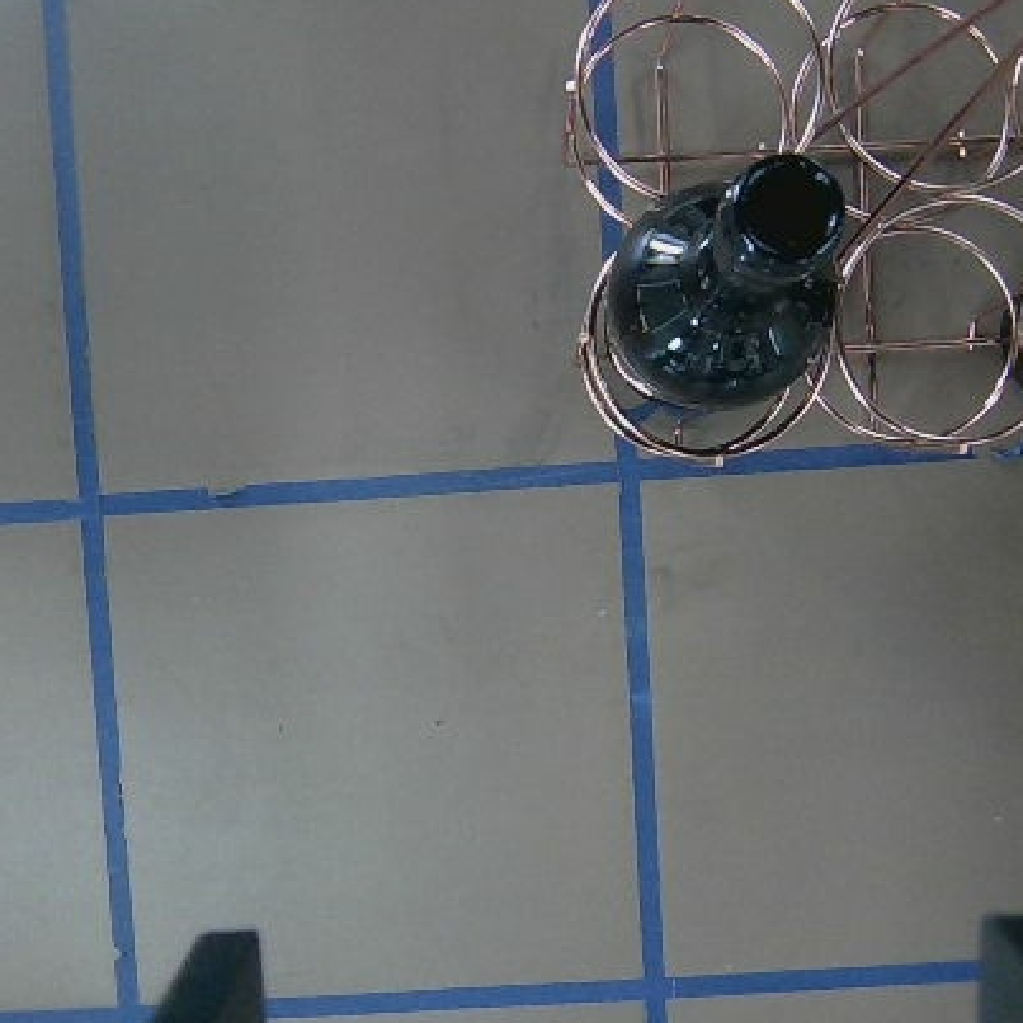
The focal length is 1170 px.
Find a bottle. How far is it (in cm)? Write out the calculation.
Position in the image: (742, 323)
Edge pixels: (607, 281), (836, 281)
Size in pixels = 836 − 607 = 229 px
Physical size ≈ 7.0 cm
Distance from the camera = focal length × physical size ÷ size in pixels = 1170 × 7.0 ÷ 229 = 35.8 cm
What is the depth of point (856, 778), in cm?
53.2
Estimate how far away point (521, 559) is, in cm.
52.9
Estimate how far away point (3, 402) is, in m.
0.529
